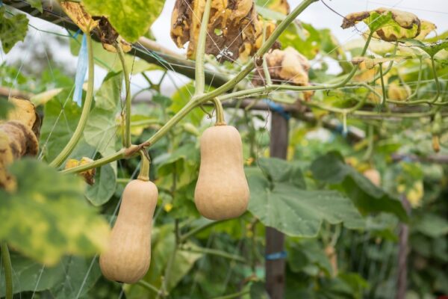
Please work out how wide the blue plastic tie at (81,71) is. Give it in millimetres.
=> It measures about 22 millimetres.
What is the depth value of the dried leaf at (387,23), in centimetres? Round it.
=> About 144 centimetres from the camera.
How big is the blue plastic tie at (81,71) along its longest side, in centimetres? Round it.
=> Around 15 centimetres long.
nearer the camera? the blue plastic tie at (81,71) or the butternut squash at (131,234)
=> The closer one is the butternut squash.
